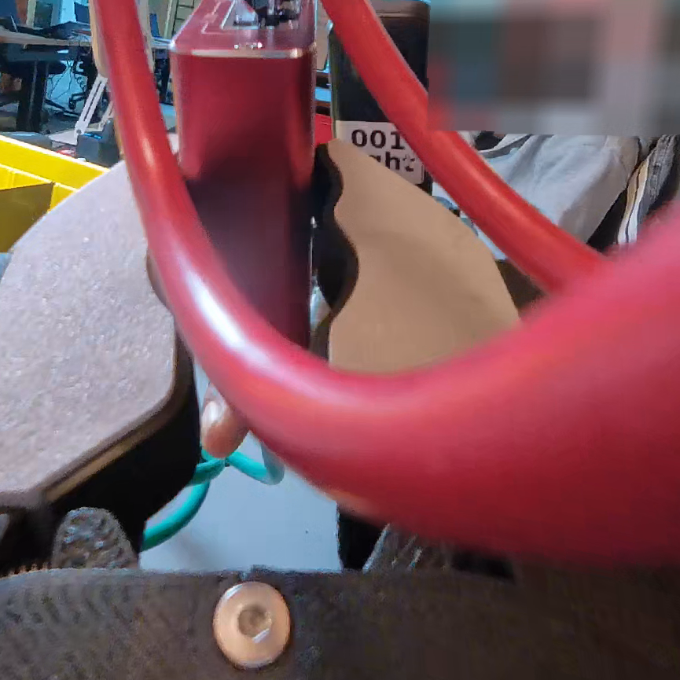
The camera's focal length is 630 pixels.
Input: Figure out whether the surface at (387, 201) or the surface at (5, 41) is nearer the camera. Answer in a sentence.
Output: For the surface at (5, 41) versus the surface at (387, 201), closer to the camera is the surface at (387, 201).
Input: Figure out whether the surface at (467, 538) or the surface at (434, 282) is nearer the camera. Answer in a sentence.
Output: For the surface at (434, 282) versus the surface at (467, 538), closer to the camera is the surface at (467, 538).
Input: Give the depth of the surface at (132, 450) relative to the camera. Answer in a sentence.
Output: The camera sees the surface at (132, 450) at a depth of 70 mm.
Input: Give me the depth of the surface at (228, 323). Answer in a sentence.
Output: The estimated depth of the surface at (228, 323) from the camera is 69 mm.
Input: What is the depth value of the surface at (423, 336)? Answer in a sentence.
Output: From the viewpoint of this photo, the surface at (423, 336) is 85 mm away.
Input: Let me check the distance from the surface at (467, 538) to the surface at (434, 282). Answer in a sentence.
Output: The surface at (434, 282) lies at a distance from the surface at (467, 538) of about 43 mm.
